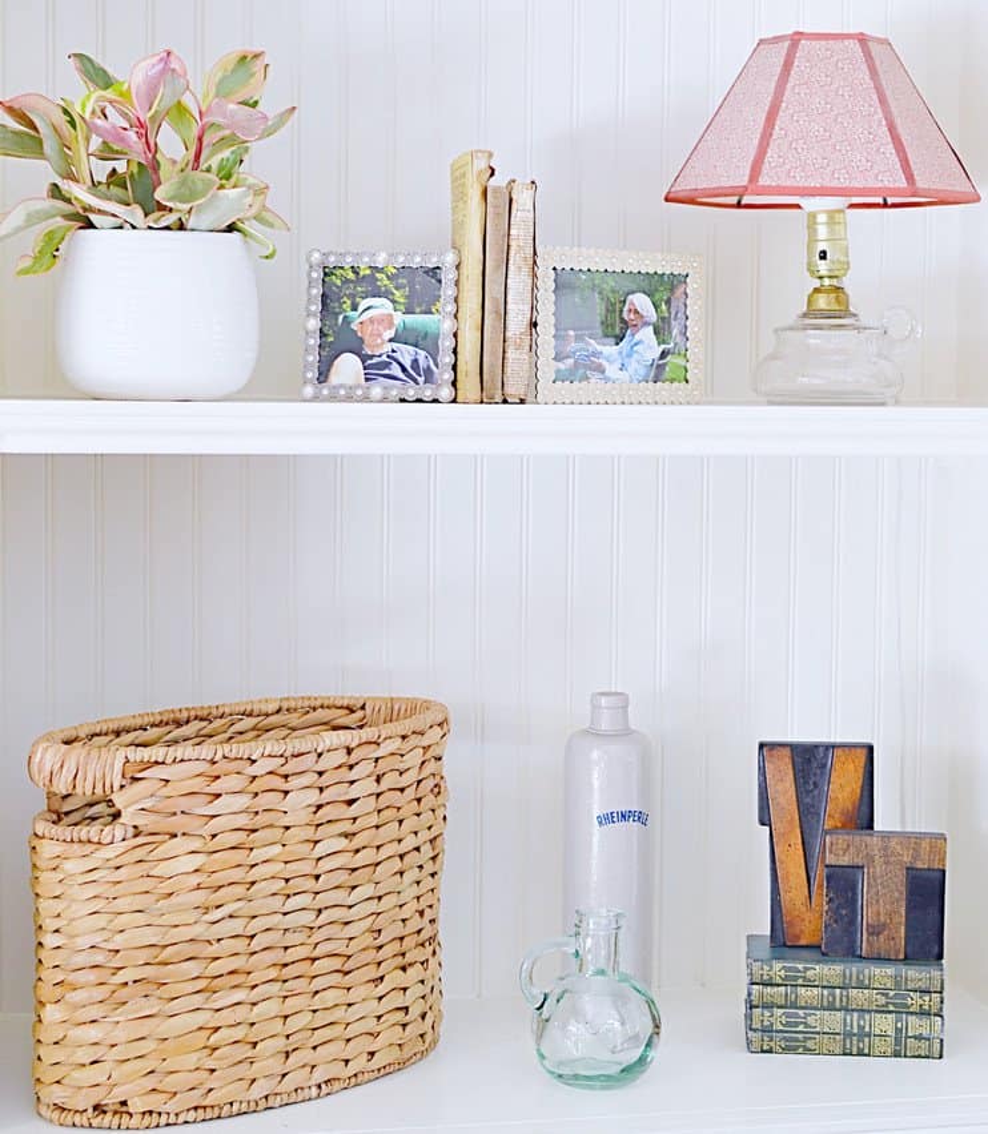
1. How far do you reckon the ribbed white pot at x=157, y=314 is from the green book cover at x=836, y=969?
~0.78 m.
2. depth of the vertical old book at x=469, y=264
~1.97 m.
3. Estimate the camera's range to the green book cover at x=836, y=969.
~2.05 m.
4. what is distance of the woven wicker basket at x=233, y=905 to the camera
~1.92 m.
5. Find the distance between the white ceramic bottle at x=611, y=825 and the camera.
~2.12 m.
